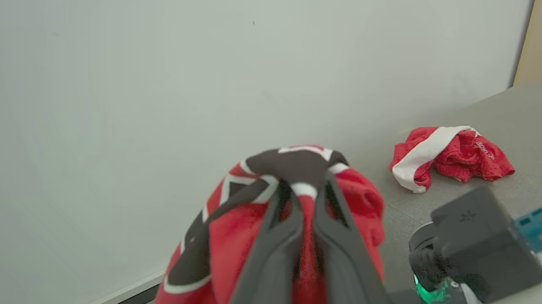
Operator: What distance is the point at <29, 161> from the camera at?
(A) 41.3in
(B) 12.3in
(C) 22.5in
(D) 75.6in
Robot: (C)
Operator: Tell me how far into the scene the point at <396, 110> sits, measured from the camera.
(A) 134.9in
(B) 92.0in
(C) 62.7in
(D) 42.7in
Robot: (D)
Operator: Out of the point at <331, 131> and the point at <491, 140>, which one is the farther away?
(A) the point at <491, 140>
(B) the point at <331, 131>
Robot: (B)
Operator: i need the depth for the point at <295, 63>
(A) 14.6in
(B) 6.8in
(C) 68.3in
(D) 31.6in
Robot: (D)
